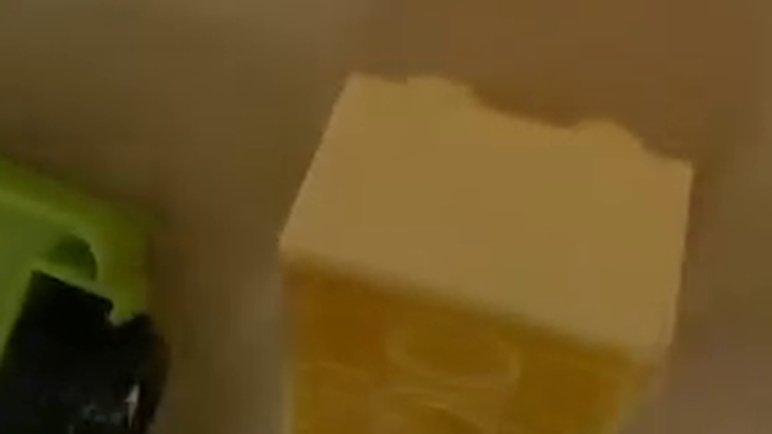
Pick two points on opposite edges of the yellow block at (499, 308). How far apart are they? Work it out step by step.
Real span: about 3.3 cm
Opposite edges: (278, 247), (663, 353)
Apparent span = sqrt((663 - 278)^2 + (353 - 247)^2) = 399 px
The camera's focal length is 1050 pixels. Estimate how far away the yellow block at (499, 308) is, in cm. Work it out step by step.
Distance = focal length * real span / apparent span = 1050 * 3.3 / 399 = 8.7 cm
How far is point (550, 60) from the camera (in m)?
0.115
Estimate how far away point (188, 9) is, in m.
0.117
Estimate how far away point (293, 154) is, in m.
0.121
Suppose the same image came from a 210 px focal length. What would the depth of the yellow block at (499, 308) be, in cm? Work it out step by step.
Distance = focal length * real span / apparent span = 210 * 3.3 / 399 = 1.7 cm
